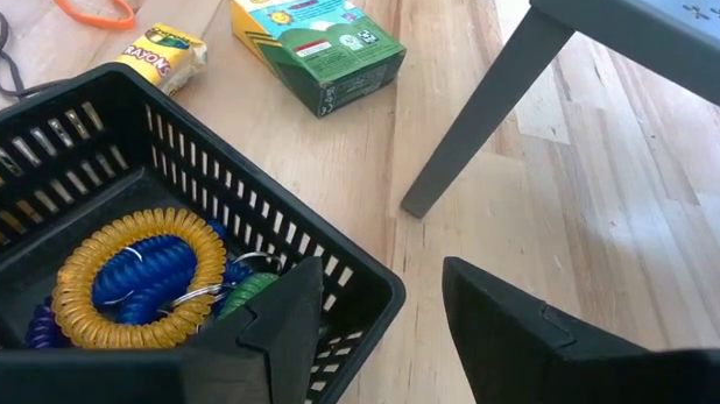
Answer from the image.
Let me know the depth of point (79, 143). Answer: Its depth is about 15.9 centimetres.
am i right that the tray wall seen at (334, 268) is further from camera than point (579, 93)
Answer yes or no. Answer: no
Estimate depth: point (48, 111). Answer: Roughly 14.3 centimetres from the viewpoint.
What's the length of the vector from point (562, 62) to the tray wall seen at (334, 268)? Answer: Around 31.0 centimetres.
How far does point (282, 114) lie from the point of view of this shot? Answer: Roughly 23.5 centimetres from the viewpoint.
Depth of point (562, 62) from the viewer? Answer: 33.9 centimetres.
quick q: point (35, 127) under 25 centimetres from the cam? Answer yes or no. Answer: yes
